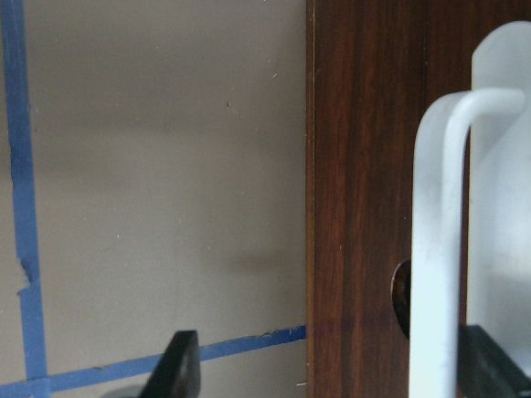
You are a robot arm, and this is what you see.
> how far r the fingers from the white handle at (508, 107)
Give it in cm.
10.2 cm away.
